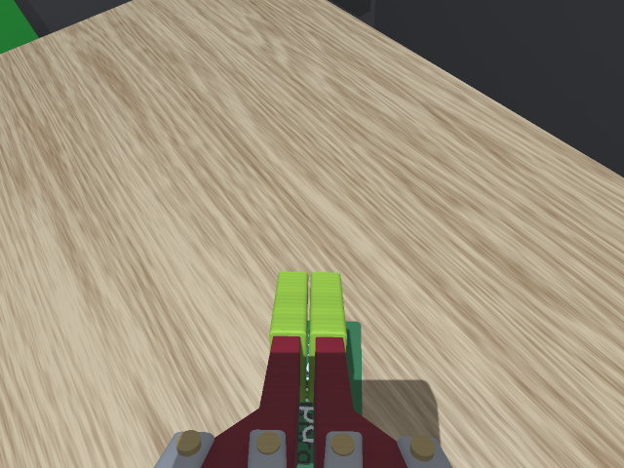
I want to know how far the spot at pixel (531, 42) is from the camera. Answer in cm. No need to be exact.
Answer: Around 56 cm.
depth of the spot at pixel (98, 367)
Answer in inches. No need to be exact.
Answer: About 10 in.
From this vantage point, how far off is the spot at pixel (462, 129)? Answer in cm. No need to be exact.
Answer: It's 34 cm away.
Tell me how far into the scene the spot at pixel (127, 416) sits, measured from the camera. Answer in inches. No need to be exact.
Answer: Around 9 in.
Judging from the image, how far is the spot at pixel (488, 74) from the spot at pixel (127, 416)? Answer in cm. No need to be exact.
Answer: Around 66 cm.
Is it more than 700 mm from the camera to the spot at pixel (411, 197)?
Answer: no
